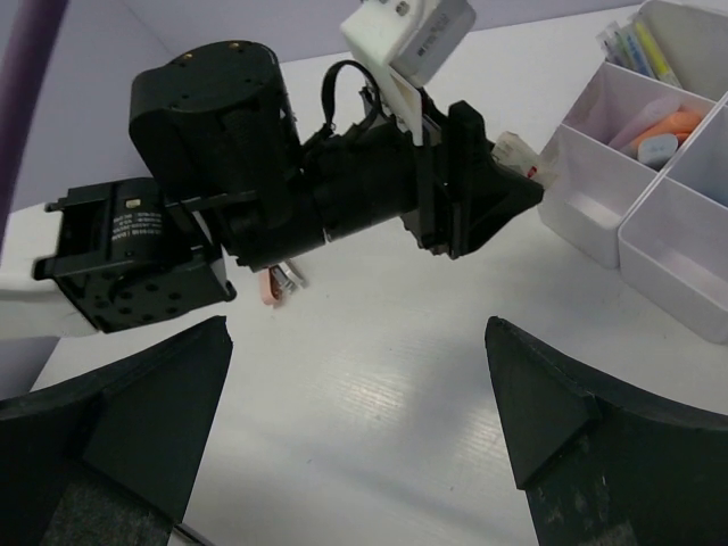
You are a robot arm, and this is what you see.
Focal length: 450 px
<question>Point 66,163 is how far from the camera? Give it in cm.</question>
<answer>around 75.4 centimetres</answer>
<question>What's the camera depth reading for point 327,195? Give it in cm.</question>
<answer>around 24.4 centimetres</answer>
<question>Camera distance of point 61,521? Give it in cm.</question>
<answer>around 7.2 centimetres</answer>
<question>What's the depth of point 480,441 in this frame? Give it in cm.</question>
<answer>around 37.6 centimetres</answer>
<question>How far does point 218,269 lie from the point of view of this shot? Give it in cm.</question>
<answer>around 24.1 centimetres</answer>
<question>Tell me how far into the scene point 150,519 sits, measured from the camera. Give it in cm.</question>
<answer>around 9.7 centimetres</answer>
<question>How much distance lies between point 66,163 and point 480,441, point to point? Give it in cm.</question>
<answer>around 79.3 centimetres</answer>
